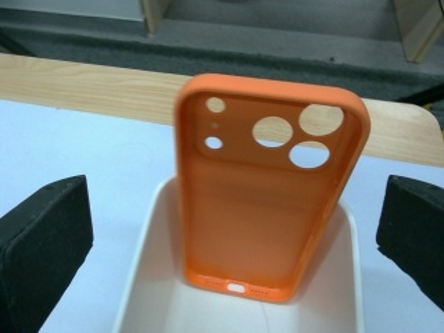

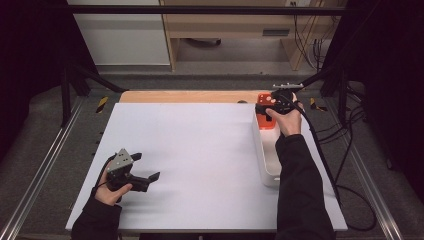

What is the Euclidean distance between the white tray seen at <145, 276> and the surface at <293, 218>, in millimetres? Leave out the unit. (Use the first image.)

79

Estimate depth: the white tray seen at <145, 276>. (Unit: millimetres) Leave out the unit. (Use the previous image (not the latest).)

141

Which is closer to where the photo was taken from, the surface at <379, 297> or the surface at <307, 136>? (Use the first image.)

surface at <307, 136>

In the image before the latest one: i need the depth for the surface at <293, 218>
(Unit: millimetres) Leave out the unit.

157

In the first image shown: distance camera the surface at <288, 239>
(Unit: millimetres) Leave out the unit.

168

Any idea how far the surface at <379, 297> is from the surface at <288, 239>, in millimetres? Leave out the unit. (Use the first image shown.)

96

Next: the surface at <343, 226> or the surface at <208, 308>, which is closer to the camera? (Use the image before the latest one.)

surface at <343, 226>

